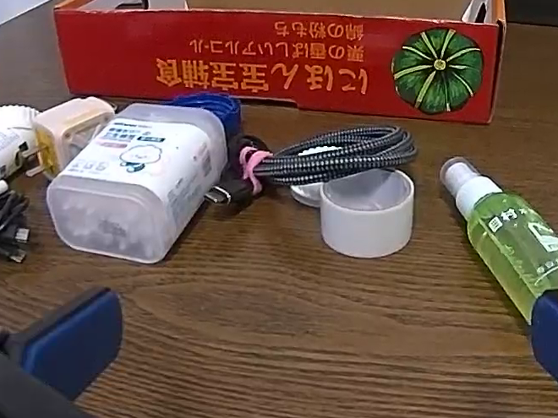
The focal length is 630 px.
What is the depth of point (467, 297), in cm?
26.1
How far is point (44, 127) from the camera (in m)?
0.330
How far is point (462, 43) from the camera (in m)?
0.388
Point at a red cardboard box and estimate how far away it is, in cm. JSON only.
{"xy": [320, 33], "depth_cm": 40.4}
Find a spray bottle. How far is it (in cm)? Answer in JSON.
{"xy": [531, 261], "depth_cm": 23.9}
